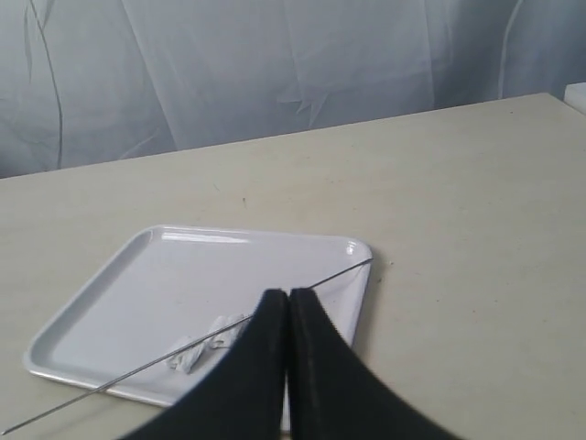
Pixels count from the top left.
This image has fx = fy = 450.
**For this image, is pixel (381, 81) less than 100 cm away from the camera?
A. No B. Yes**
B

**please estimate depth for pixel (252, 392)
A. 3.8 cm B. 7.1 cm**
B

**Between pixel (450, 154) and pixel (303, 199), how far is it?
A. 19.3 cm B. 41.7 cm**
A

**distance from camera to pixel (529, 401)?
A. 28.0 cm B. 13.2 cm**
A

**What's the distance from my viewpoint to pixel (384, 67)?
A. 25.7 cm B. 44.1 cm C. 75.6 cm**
C

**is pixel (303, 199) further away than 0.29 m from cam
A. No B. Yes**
B

